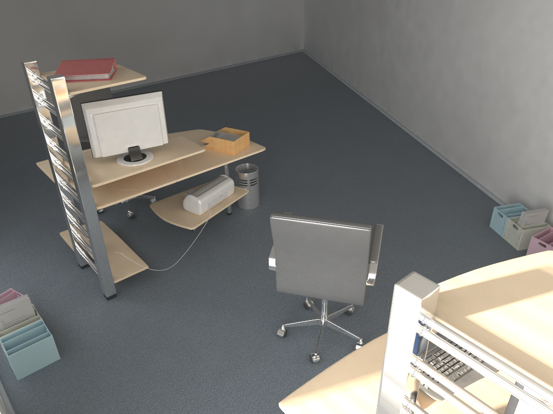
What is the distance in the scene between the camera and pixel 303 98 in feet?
23.5

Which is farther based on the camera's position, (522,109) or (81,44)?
(81,44)

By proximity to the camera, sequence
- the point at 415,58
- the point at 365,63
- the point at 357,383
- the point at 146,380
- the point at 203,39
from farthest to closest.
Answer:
the point at 203,39 > the point at 365,63 > the point at 415,58 > the point at 146,380 > the point at 357,383

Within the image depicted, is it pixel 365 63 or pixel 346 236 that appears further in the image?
pixel 365 63

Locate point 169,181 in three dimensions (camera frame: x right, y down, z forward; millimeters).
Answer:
(-739, -178, 3320)

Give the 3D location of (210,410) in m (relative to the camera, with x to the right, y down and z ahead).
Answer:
(-0.36, 1.10, 2.59)

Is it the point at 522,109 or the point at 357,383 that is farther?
the point at 522,109

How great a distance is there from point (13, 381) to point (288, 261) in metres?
1.75

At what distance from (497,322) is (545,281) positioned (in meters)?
0.23

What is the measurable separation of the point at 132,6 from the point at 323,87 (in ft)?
10.3

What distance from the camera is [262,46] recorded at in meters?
9.07

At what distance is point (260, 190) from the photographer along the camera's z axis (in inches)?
186

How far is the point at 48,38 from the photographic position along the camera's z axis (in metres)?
6.62

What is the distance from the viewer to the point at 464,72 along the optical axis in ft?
15.5

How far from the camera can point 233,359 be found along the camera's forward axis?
9.47ft

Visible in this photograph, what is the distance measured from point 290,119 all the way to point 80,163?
3.91 m

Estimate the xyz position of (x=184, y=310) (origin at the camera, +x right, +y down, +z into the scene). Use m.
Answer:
(-0.62, 0.71, 3.26)

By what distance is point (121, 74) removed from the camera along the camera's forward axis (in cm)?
294

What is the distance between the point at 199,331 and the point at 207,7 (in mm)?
6487

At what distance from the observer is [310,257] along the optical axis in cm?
247

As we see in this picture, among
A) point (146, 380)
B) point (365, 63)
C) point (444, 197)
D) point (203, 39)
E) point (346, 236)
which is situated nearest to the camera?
point (346, 236)

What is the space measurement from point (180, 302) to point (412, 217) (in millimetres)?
2167

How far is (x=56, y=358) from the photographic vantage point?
289cm
